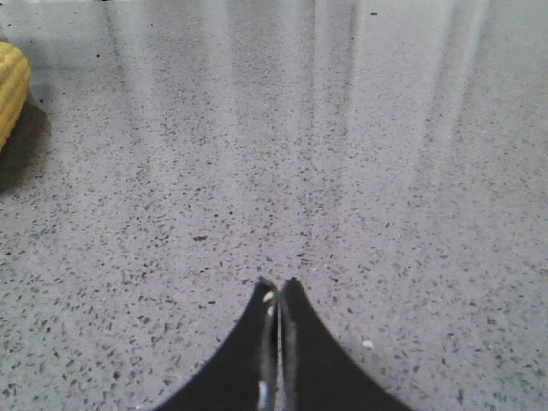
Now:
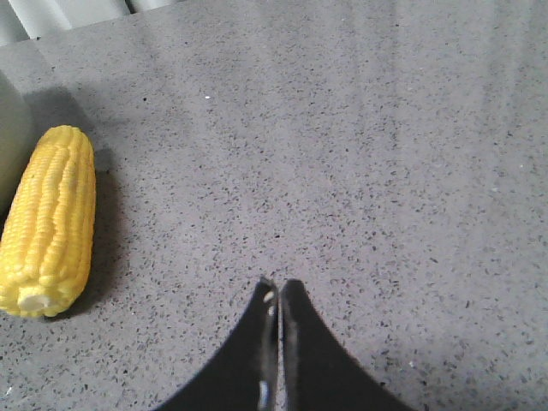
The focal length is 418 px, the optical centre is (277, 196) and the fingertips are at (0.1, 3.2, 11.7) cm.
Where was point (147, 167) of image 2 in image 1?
[84, 102]
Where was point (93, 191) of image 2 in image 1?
[20, 101]
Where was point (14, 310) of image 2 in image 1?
out of view
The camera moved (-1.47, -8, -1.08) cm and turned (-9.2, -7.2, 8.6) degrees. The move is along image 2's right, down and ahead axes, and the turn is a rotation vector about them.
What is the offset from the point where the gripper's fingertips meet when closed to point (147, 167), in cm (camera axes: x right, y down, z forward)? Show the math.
In image 1: (84, 102)
Lens distortion: small
Without the rotation = (84, 102) rotated by (9.2, 7.2, -8.6) degrees = (121, 62)
Shift in y = 62 − 167 = -105 px
Pixels from centre = 62 − 196 = -134 px
Depth = (focal length × move down − pixels from centre × move ahead) ÷ shift = (418 × (-8) − (-134) × (-1.08)) ÷ (-105) = (-3344 − 144.72) ÷ (-105) = -3488.72 ÷ (-105) = 33.2 cm
Right of the camera = (x − centre x) × depth ÷ focal length = (147 − 277) × 33.2 ÷ 418 = -10.3 cm
Down from the camera = (y − centre y) × depth ÷ focal length = (167 − 196) × 33.2 ÷ 418 = -2.3 cm
From the fingertips = (right, down, depth) − fingertips = (-10.3, -2.3, 33.2) − (0.1, 3.2, 11.7) = (-10.4, -5.5, 21.5) cm
If I closed now, would that point be between the fingertips? no
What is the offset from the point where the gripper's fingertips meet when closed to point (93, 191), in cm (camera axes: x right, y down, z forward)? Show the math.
In image 1: (20, 101)
Lens distortion: small
Without the rotation = (20, 101) rotated by (9.2, 7.2, -8.6) degrees = (63, 72)
Shift in y = 72 − 191 = -119 px
Pixels from centre = 72 − 196 = -124 px
Depth = (focal length × move down − pixels from centre × move ahead) ÷ shift = (418 × (-8) − (-124) × (-1.08)) ÷ (-119) = (-3344 − 133.92) ÷ (-119) = -3477.92 ÷ (-119) = 29.2 cm
Right of the camera ≈ -12.7 cm
Down from the camera ≈ -0.4 cm
From the fingertips = (right, down, depth) − fingertips = (-12.7, -0.4, 29.2) − (0.1, 3.2, 11.7) = (-12.8, -3.6, 17.5) cm
If I closed now, would that point be between the fingertips? no
